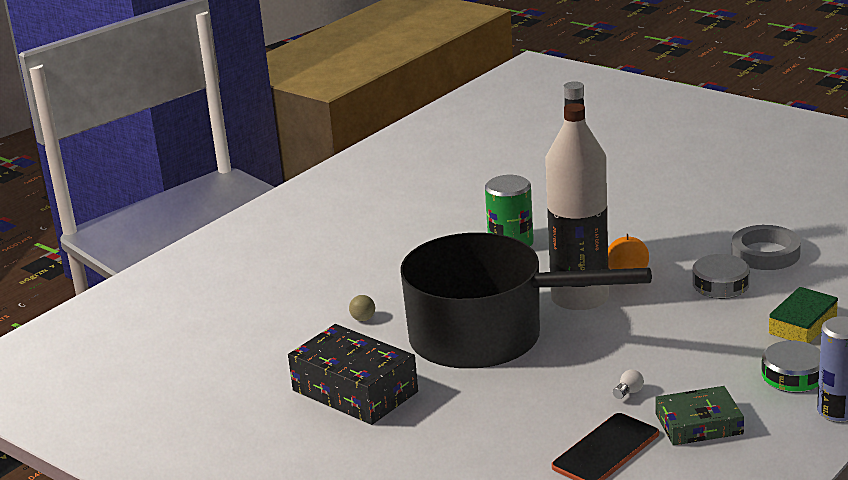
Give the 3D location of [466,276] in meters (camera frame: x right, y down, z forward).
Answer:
(0.065, 0.055, 2.282)

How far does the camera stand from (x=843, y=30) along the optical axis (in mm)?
4996

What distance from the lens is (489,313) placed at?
209.1 cm

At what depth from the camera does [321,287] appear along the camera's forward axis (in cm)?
237.3

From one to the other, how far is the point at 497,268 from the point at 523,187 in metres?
0.181

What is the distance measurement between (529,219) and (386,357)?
0.458 meters

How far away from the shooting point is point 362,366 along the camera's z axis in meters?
2.044

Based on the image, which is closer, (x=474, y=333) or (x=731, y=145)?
(x=474, y=333)

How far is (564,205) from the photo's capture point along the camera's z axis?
2.177 m

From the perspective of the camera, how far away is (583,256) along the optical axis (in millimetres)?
2210

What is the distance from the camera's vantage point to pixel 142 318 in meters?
2.328

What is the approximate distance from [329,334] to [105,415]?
331mm

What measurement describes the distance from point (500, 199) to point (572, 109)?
0.282 meters

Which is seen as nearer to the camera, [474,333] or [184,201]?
[474,333]

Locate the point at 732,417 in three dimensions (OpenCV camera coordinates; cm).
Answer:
(39.7, 22.9, 193.3)

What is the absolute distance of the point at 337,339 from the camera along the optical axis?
6.925 ft

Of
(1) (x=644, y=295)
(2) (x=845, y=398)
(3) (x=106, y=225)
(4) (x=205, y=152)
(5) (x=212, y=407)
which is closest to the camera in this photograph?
(2) (x=845, y=398)

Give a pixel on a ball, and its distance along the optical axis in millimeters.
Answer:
[362,308], 2247 millimeters
